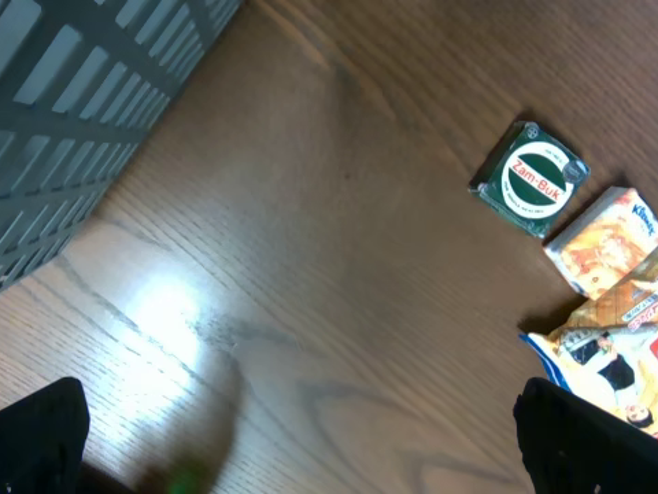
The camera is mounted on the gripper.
1. To get my fingers lined up with the dark green box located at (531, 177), which way and how far do I move sideways, in inches?
6.8 in to the right
2. Along the gripper's forward direction, how far do the fingertips have left to the dark green box, in inches?
9.7 in
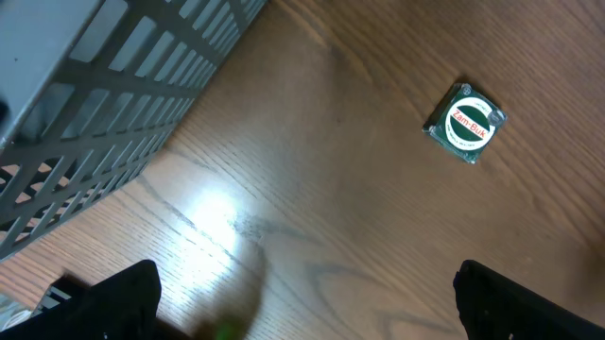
3. To get my fingers lined up with the grey basket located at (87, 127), which way and how far do I move sideways, in inches?
4.1 in to the left
4. Along the gripper's forward direction, how far do the fingertips have left to the grey basket, in inches?
2.8 in
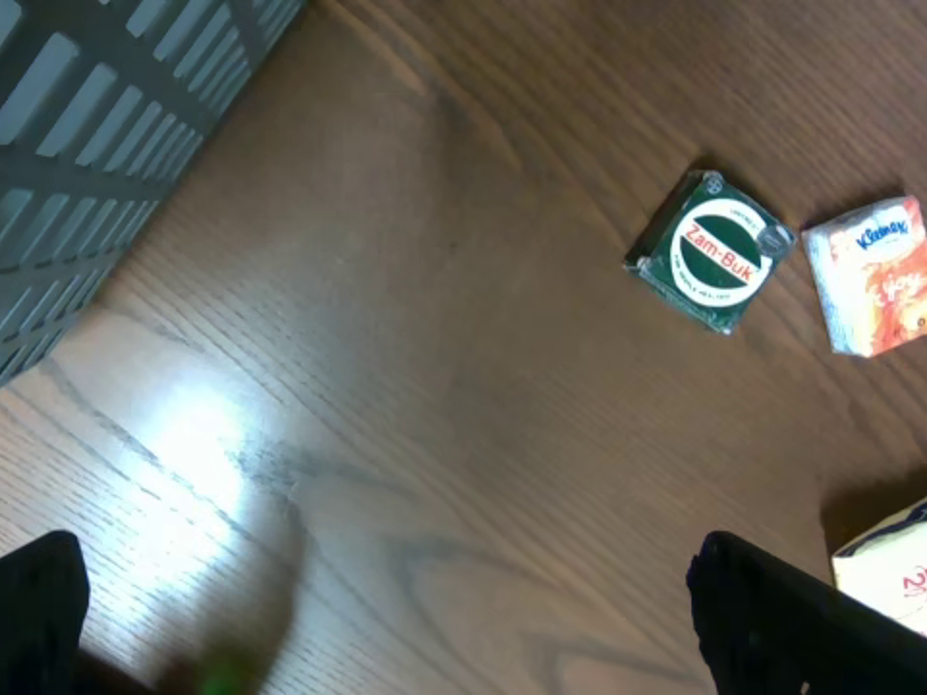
5. To get my fingers lined up with the orange tissue pack, which way and how far do I move sideways, in inches?
9.9 in to the right
6. Along the gripper's forward direction, how far do the fingertips have left to the orange tissue pack, in inches?
9.5 in
